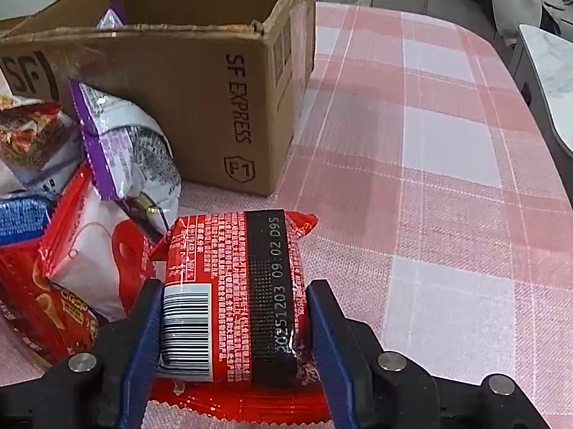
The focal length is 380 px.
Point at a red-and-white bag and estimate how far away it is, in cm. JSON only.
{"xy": [94, 265], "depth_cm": 16.6}
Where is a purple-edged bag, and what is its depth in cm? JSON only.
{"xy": [125, 148], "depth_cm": 20.2}
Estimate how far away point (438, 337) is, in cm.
17.8
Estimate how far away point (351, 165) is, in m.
0.277
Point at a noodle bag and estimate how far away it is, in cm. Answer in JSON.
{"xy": [32, 135], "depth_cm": 20.9}
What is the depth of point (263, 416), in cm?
10.0
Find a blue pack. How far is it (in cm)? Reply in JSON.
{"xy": [1, 222], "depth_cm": 18.8}
